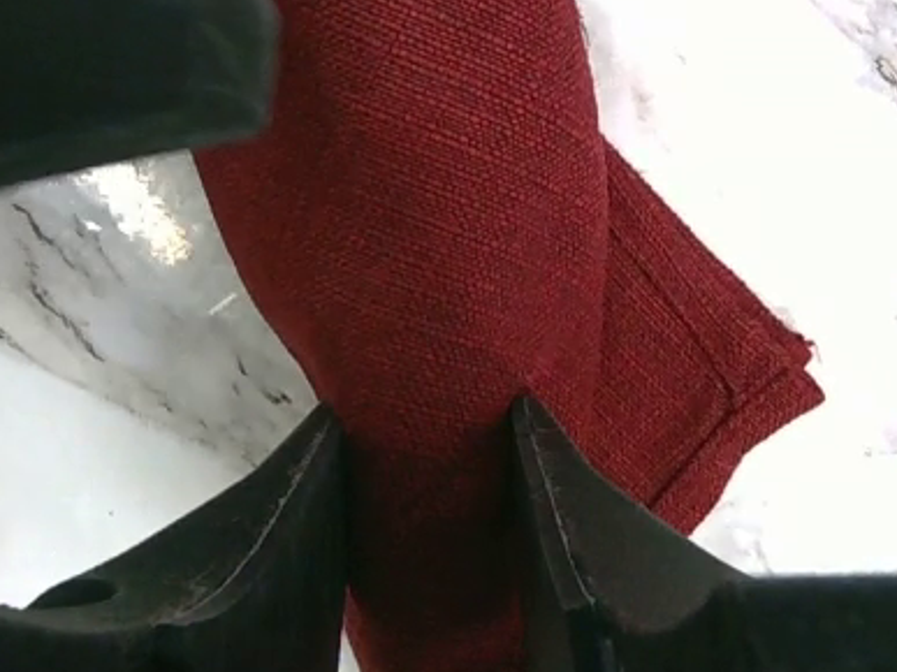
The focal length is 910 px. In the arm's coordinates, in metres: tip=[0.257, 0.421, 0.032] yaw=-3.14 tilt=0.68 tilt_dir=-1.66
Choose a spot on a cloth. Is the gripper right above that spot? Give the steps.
Cloth: pixel (434, 225)
Where the gripper would land: (432, 421)
Error right in the image ≈ 0.000 m
Error up in the image ≈ 0.034 m
Image right, in the arm's axes = (cos(yaw), sin(yaw)) = (cos(-3.14), sin(-3.14)) = (-1.000, -0.002)
Image up, in the arm's axes = (-sin(yaw), cos(yaw)) = (0.002, -1.000)
Move = error right × image right + error up × image up = 0.000 × (-1.000, -0.002) + 0.034 × (0.002, -1.000) = (0.000, -0.034) m
Target = tip + move = (0.257, 0.421) + (0.000, -0.034) = (0.257, 0.387) m
Distance to move = √(0.000² + (-0.034)²) = 0.034 m
Lined up (within 0.02 m)? 0.034 ≥ 0.02, so no
